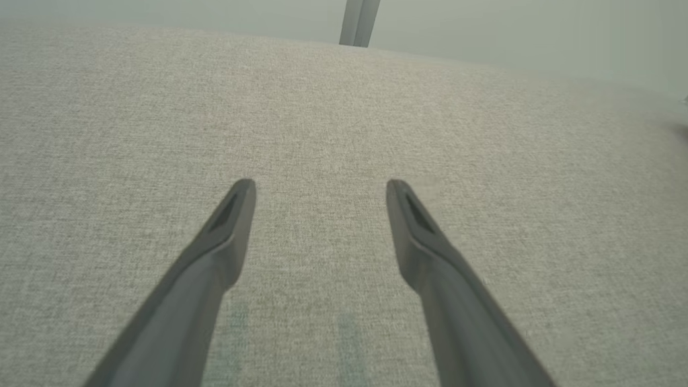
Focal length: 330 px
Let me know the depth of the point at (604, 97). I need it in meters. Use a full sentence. Along the camera's viewing axis, the point at (604, 97) is 0.421 meters out.
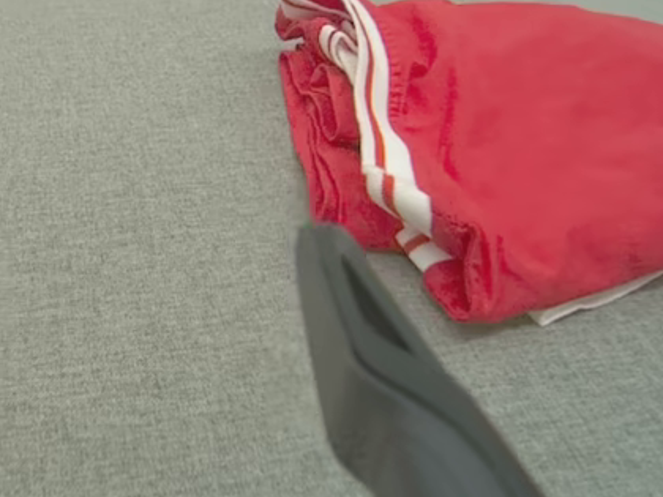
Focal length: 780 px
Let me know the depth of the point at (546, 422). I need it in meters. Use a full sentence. Along the camera's viewing axis, the point at (546, 422) is 0.225 meters out.
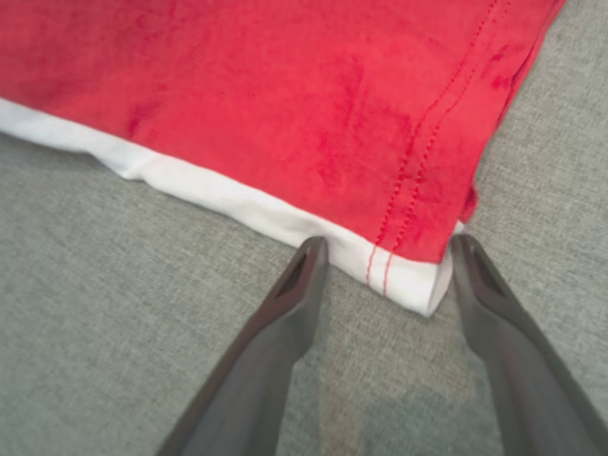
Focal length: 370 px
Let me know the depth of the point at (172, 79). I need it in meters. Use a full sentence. Along the camera's viewing axis, the point at (172, 79) is 0.130 meters out.
